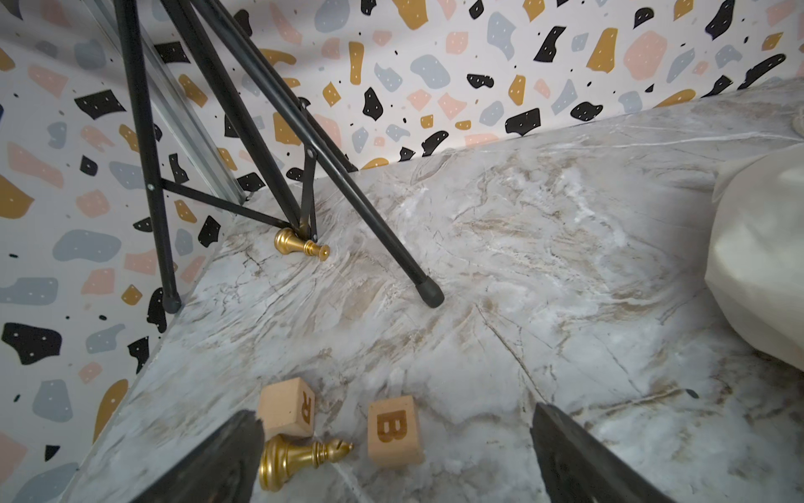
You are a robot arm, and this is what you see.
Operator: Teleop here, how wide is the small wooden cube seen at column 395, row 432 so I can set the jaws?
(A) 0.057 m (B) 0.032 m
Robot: B
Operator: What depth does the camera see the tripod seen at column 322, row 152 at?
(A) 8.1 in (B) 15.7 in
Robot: A
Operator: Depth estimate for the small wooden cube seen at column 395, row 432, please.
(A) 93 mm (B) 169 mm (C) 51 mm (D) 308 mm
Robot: B
